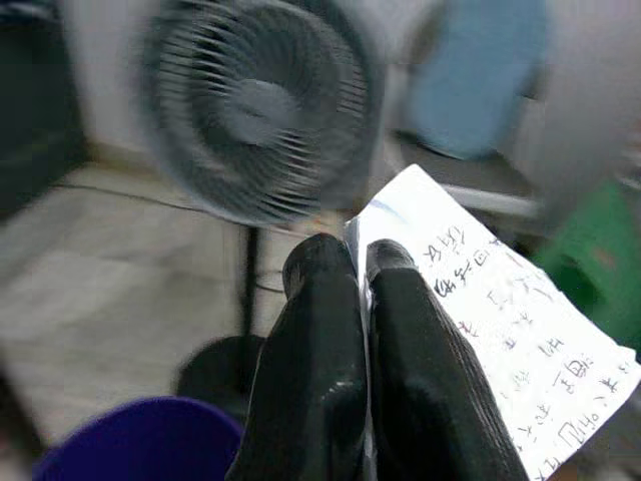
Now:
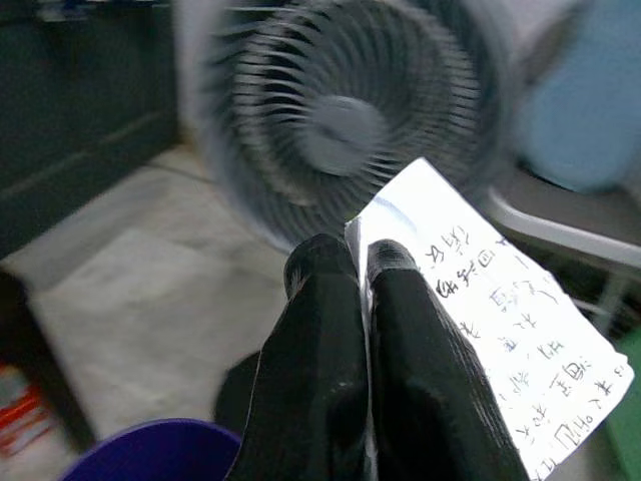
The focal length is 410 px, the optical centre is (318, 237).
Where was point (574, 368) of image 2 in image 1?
moved
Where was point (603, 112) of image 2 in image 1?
[472, 92]
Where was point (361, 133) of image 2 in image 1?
[276, 111]
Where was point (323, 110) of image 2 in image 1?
[243, 96]
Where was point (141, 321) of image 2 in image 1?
[81, 338]
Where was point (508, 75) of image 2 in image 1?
[379, 56]
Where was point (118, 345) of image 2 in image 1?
[60, 365]
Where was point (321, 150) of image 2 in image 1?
[245, 129]
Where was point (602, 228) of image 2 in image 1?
[484, 187]
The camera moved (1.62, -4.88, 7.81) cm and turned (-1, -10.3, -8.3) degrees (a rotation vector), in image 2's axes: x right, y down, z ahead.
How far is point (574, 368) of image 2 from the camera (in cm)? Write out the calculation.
In image 1: it moved, so can't triangulate
Estimated depth ~ 10.8 cm
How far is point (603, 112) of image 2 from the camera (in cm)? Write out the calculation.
In image 1: (472, 92)
Lens distortion: small
Without the rotation = (472, 92) rotated by (1, 10.3, 8.3) degrees = (587, 101)
Parallax in x = 587 - 603 = -16 px
Pixels from centre = 587 - 318 = 269 px
Depth = (focal length * move right - pixels from centre * move ahead) / parallax = (410 * 1.62 - 269 * 7.81) / (-16) = (664.2 - 2100.89) / (-16) = -1436.69 / (-16) = 89.8 cm
